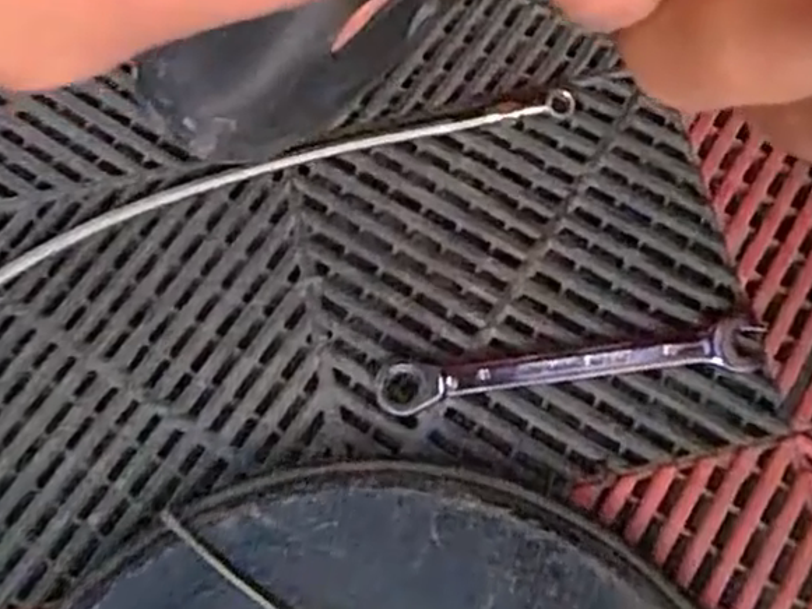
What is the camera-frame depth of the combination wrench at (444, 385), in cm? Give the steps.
Opposite edges: (373, 393), (761, 342)
Physical size across the line of sight ~ 17.7 cm
Size in the image = sqrt((761 - 373)**2 + (393 - 342)**2) = 391 px
Focal length ~ 890 px
Distance from the camera = focal length * physical size / size in the image = 890 * 17.7 / 391 = 40.3 cm
